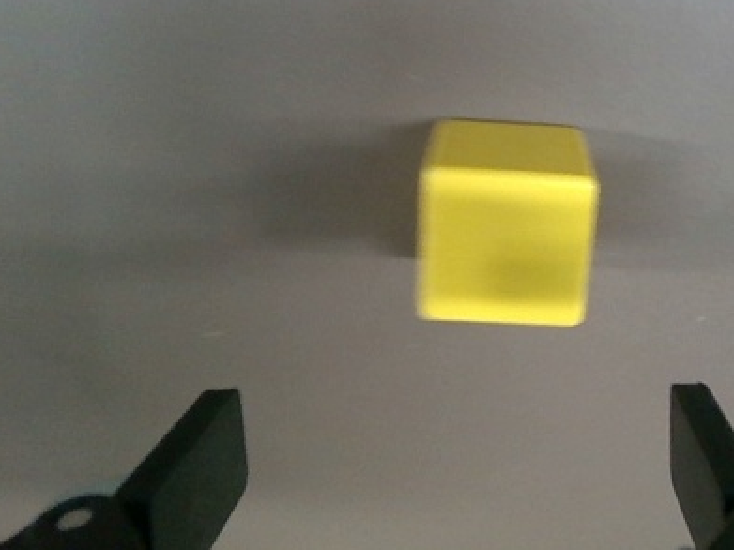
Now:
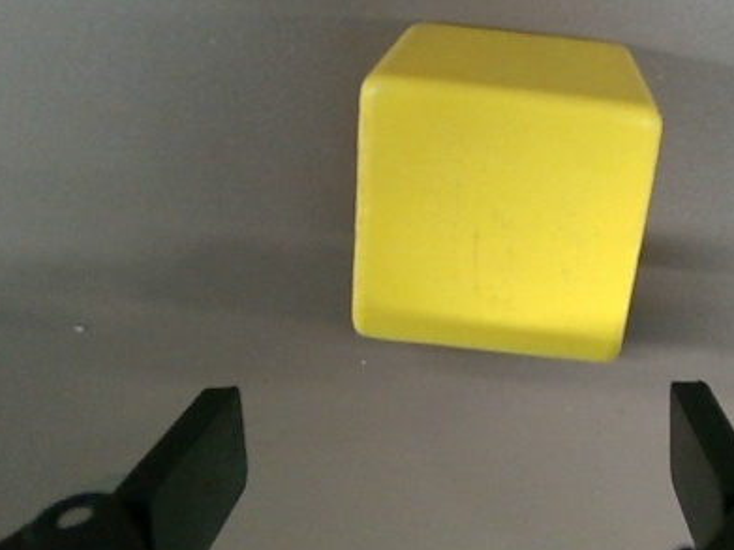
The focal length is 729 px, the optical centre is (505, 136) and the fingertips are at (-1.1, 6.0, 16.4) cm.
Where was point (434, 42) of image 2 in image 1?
[459, 137]
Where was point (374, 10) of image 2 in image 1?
[415, 111]
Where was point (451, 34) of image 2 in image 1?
[467, 129]
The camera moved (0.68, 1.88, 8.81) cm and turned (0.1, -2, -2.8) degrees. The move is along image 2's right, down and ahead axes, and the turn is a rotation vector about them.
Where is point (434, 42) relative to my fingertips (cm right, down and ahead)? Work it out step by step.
In image 1: (459, 137)
Lens distortion: small
Corrected for the turn = (459, 137) rotated by (-0.1, 2, 2.8) degrees = (484, 137)
Parallax in y = 137 - 42 = 95 px
Pixels from centre = 137 - 136 = 1 px
Depth = (focal length · move down - pixels from centre · move ahead) / parallax = (729 · 1.88 - 1 · 8.81) / 95 = (1370.52 - 8.81) / 95 = 1361.71 / 95 = 14.3 cm
Right of the camera = (x - centre x) · depth / focal length = (434 - 505) · 14.3 / 729 = -1.4 cm
Down from the camera = (y - centre y) · depth / focal length = (42 - 136) · 14.3 / 729 = -1.8 cm
From the fingertips = (right, down, depth) - fingertips = (-1.4, -1.8, 14.3) - (-1.1, 6.0, 16.4) = (-0.3, -7.8, -2.1) cm
Would closing now pinch that exact spot? no
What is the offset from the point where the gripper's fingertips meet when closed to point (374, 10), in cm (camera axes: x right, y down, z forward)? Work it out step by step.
In image 1: (415, 111)
Lens distortion: small
Corrected for the turn = (415, 111) rotated by (-0.1, 2, 2.8) degrees = (442, 109)
Parallax in y = 109 - 10 = 99 px
Pixels from centre = 109 - 136 = -27 px
Depth = (focal length · move down - pixels from centre · move ahead) / parallax = (729 · 1.88 - (-27) · 8.81) / 99 = (1370.52 - (-237.87)) / 99 = 1608.39 / 99 = 16.2 cm
Right of the camera = (x - centre x) · depth / focal length = (374 - 505) · 16.2 / 729 = -2.9 cm
Down from the camera = (y - centre y) · depth / focal length = (10 - 136) · 16.2 / 729 = -2.8 cm
From the fingertips = (right, down, depth) - fingertips = (-2.9, -2.8, 16.2) - (-1.1, 6.0, 16.4) = (-1.8, -8.8, -0.2) cm
Would closing now pinch that exact spot? no
